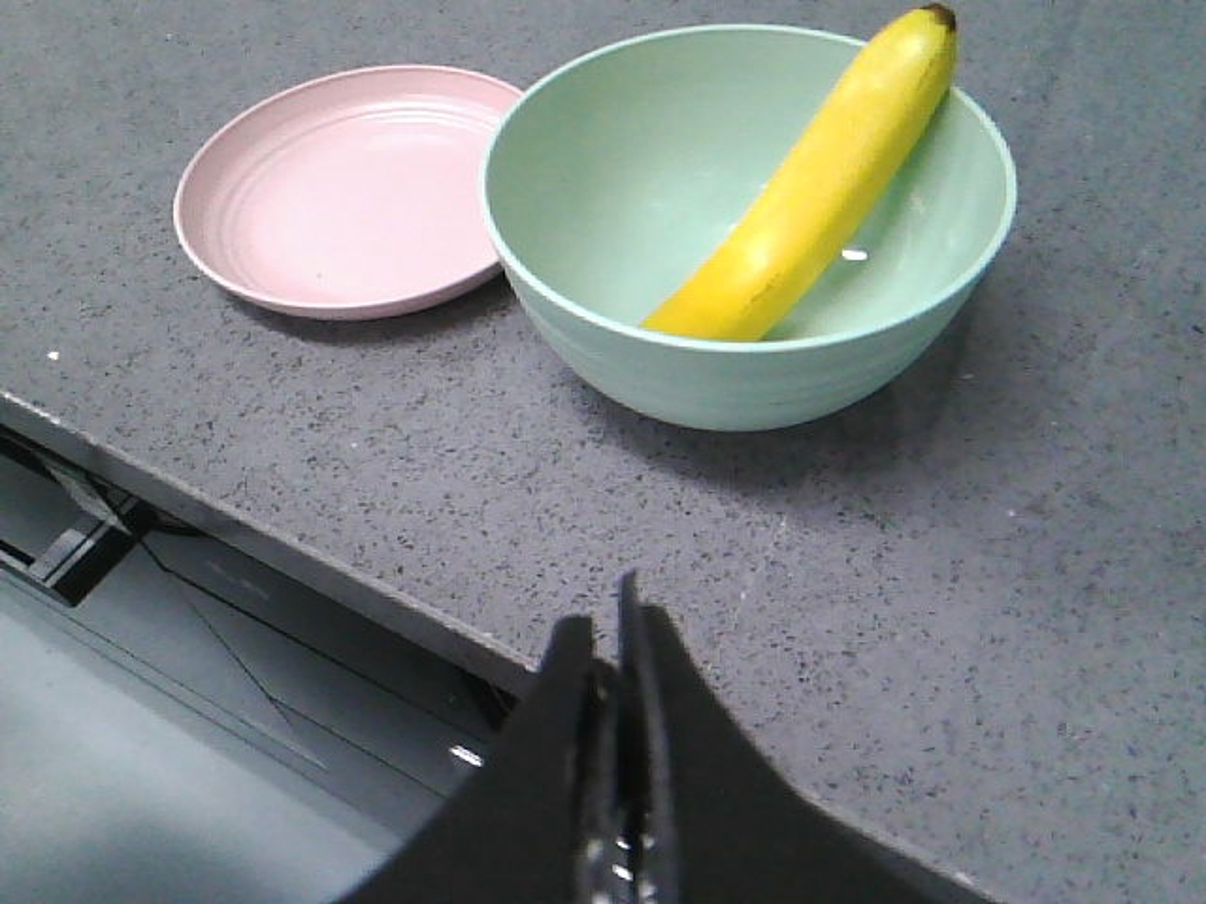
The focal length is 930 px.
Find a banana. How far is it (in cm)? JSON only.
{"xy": [873, 117], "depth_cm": 35.7}
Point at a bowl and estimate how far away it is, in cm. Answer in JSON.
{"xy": [630, 159], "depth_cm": 42.5}
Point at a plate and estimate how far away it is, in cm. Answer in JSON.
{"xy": [328, 206], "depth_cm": 49.3}
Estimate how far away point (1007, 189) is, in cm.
32.9
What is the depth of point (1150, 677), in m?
0.314
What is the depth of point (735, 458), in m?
0.379
